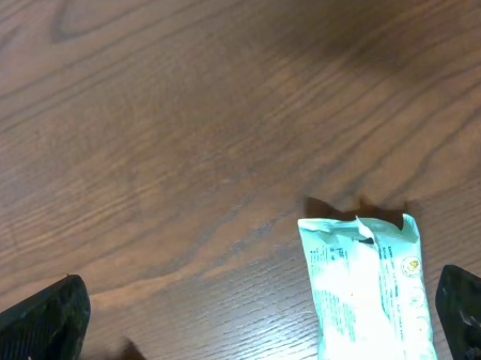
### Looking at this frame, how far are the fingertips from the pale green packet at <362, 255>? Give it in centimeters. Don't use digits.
fourteen centimetres

